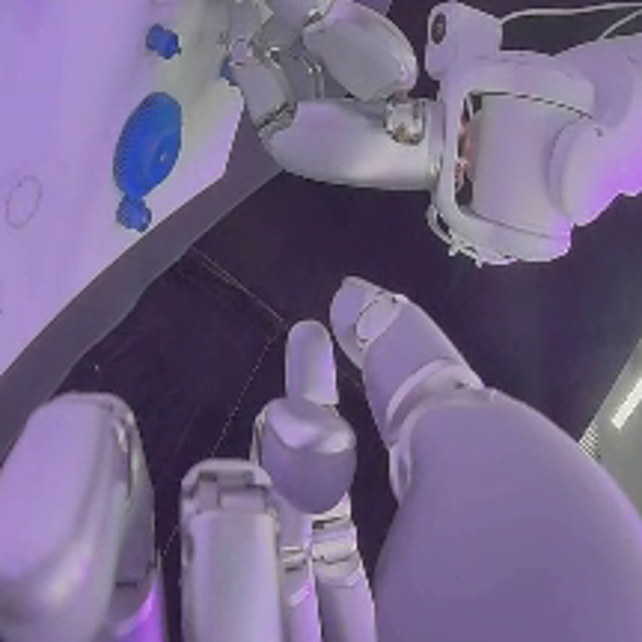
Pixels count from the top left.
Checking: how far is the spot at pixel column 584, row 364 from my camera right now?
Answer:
I'd estimate 43.3 in.
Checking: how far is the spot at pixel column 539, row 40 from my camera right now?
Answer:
I'd estimate 29.8 in.
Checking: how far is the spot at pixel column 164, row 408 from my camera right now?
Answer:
I'd estimate 34.6 in.
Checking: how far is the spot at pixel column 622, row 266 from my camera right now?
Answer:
I'd estimate 40.1 in.
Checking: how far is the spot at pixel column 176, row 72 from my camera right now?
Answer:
I'd estimate 10.6 in.
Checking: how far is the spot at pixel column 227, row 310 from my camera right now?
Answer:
I'd estimate 43.1 in.
